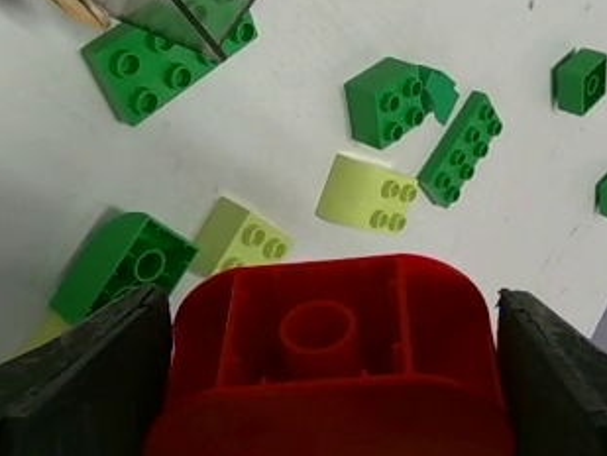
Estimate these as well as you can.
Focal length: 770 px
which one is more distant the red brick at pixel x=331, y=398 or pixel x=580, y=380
the red brick at pixel x=331, y=398
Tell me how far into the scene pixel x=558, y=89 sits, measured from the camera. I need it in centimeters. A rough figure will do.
about 50 cm
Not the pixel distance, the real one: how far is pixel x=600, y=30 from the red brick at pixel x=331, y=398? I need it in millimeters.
about 482 mm
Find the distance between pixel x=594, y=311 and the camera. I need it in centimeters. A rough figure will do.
about 72 cm
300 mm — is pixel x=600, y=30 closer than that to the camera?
no
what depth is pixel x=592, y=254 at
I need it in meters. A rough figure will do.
about 0.67 m
